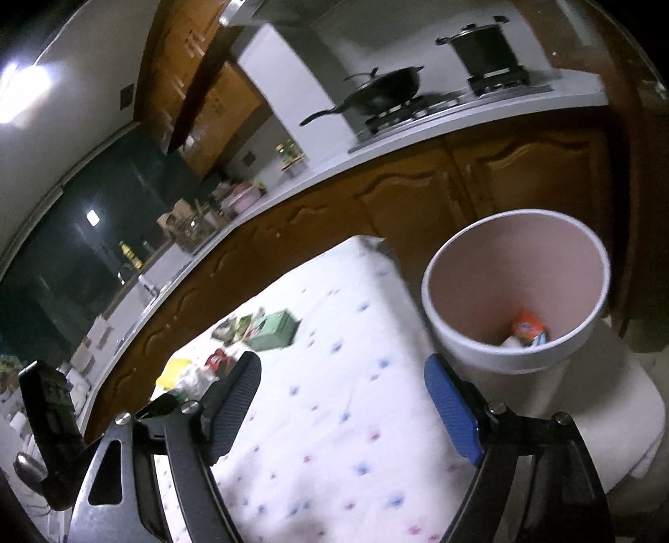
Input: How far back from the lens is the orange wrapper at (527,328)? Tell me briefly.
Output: 32.2 centimeters.
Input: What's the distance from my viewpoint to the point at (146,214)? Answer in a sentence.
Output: I'd estimate 161.5 centimeters.
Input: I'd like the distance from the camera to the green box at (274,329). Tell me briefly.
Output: Depth: 36.0 centimeters.
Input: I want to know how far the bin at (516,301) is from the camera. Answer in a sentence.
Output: It's roughly 32.4 centimeters from the lens.
